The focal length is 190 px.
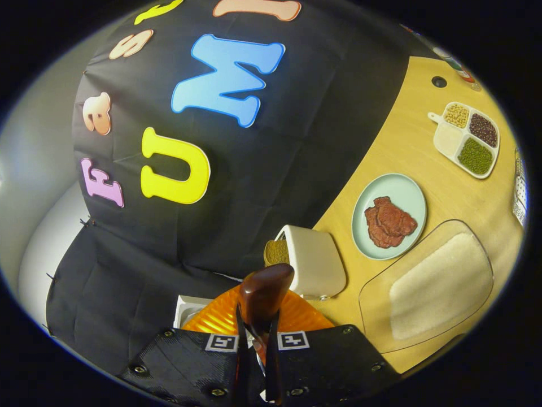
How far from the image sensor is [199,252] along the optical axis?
30.96 inches

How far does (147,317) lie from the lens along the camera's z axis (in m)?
0.658

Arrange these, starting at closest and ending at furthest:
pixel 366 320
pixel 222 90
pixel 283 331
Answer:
pixel 283 331 < pixel 366 320 < pixel 222 90

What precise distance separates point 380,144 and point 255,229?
0.579 meters

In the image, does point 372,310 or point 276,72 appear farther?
point 276,72

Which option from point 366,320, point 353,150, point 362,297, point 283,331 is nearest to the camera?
point 283,331

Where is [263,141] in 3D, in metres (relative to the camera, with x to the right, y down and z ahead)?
(-0.020, -0.217, 0.529)

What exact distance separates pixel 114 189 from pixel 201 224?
1.497 feet

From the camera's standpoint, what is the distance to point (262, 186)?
2.031 feet

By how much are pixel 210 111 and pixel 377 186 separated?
0.539 meters

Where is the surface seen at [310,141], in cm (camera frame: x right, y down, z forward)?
(12.7, -21.7, 52.3)

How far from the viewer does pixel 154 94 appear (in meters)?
0.419

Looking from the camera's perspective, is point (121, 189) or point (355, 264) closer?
point (355, 264)

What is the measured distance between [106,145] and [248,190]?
0.699 metres

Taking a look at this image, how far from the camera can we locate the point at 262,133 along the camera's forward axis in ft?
1.685

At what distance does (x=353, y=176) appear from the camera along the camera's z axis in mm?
544

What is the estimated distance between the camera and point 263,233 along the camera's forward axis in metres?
0.732

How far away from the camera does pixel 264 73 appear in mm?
393

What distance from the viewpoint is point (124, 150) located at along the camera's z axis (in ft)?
1.735

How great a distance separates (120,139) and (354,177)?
2.984 ft

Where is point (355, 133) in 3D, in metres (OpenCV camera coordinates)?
(0.273, -0.252, 0.490)

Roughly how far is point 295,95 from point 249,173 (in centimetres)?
32.5

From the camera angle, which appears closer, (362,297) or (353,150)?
(362,297)
